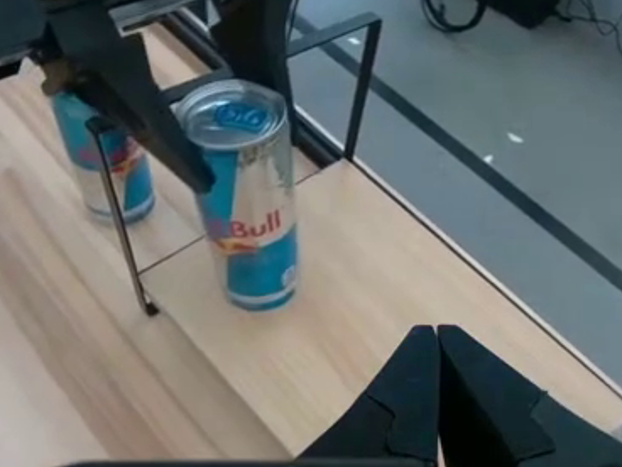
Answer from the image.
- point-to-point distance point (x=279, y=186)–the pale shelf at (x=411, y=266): 7 in
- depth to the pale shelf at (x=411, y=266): 16 in
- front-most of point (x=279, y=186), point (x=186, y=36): point (x=279, y=186)
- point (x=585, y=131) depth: 78 in
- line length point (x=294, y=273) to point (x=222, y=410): 4 in
